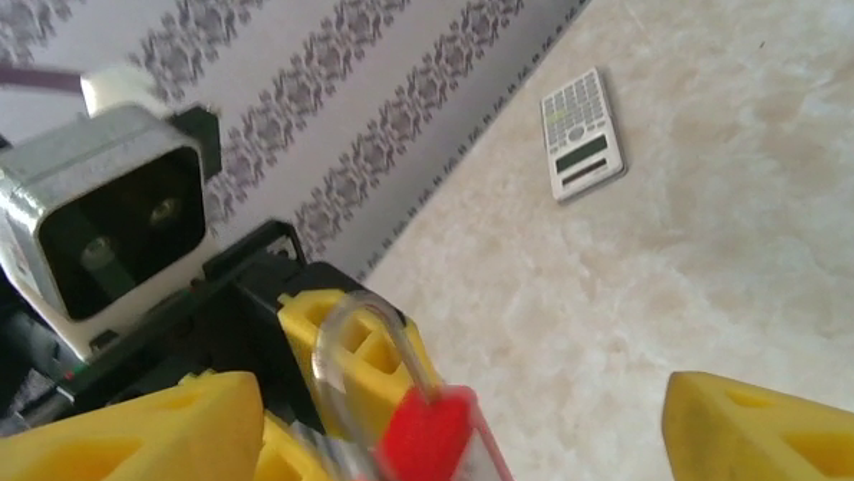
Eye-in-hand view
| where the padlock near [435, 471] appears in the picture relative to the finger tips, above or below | below |
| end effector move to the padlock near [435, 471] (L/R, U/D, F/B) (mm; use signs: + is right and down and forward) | -6, 41, 18 |
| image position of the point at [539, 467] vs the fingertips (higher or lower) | lower |
